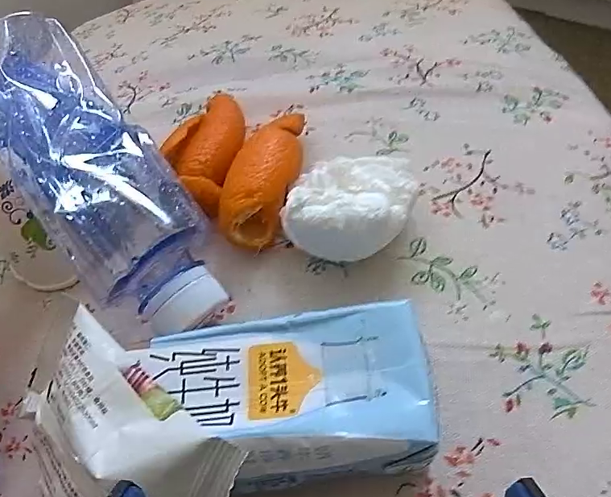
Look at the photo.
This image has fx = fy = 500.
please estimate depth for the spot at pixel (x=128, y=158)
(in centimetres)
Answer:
19.4 centimetres.
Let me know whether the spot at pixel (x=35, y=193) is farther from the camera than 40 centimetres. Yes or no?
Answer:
No.
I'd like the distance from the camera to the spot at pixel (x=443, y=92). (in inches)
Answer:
11.2 inches.
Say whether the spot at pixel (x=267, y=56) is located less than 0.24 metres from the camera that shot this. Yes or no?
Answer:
No.
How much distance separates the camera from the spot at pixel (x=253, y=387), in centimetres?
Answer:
15.0 centimetres.
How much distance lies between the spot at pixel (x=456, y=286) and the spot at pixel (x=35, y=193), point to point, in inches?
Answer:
7.2 inches.
